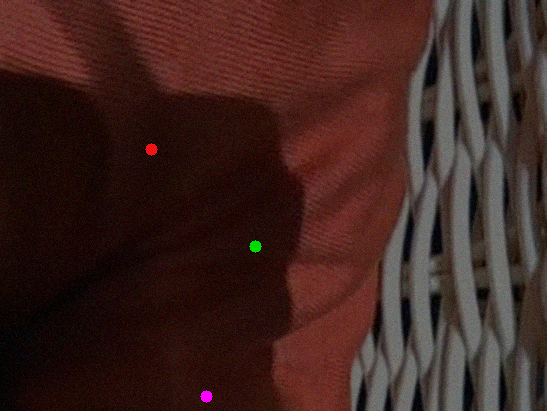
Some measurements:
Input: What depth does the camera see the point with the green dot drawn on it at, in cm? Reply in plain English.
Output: I'd estimate 8.9 cm.
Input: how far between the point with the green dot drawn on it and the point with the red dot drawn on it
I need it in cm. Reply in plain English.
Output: ~1.6 cm
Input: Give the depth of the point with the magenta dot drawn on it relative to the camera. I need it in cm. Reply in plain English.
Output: It's 8.5 cm away.
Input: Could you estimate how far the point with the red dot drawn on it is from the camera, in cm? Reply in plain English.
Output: About 8.6 cm.
